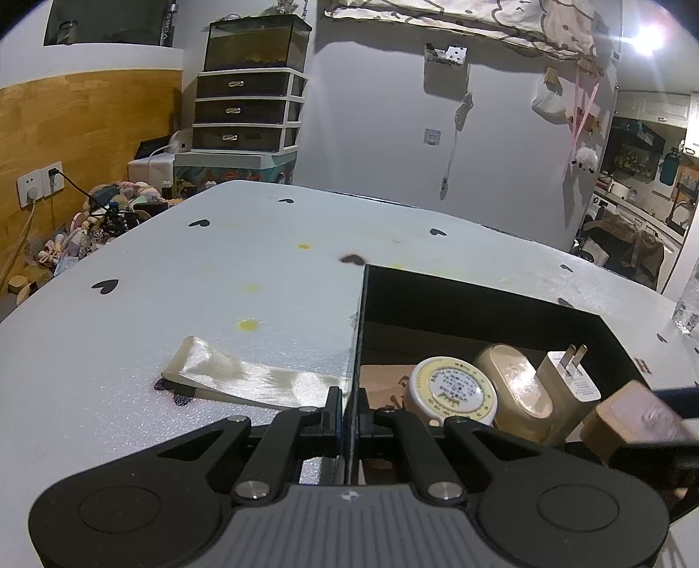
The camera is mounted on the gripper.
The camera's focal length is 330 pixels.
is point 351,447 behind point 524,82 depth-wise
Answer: Nope
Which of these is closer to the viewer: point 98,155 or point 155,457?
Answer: Point 155,457
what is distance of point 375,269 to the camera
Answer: Roughly 0.205 m
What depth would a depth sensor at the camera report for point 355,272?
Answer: Roughly 0.327 m
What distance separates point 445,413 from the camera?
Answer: Roughly 0.146 m
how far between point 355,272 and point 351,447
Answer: Roughly 0.243 m
